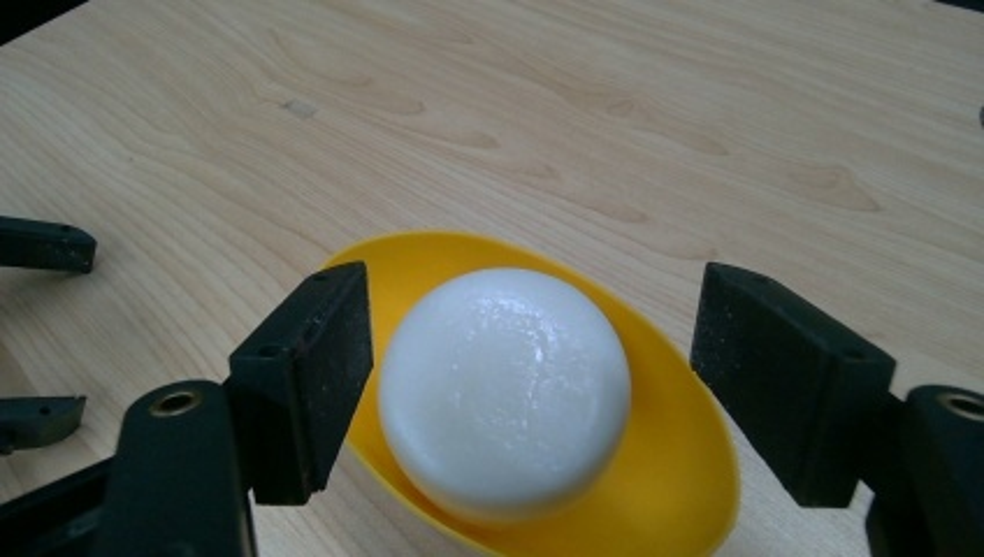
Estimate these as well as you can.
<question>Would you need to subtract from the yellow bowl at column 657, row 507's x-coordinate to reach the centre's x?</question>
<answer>Yes.</answer>
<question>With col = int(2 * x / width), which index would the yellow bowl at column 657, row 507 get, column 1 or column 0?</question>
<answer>Column 1.</answer>
